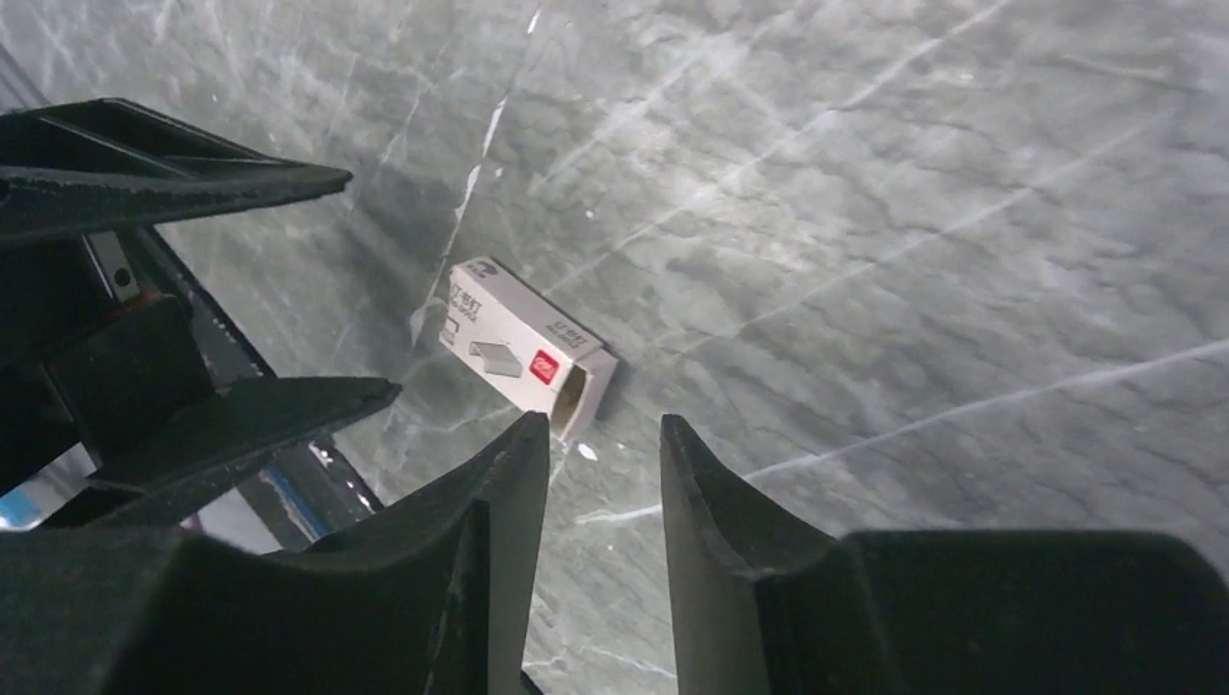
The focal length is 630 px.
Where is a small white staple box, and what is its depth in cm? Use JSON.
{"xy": [539, 358], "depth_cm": 18.9}
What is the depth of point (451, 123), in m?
0.203
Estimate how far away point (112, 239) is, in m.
0.203
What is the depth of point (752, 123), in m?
0.149
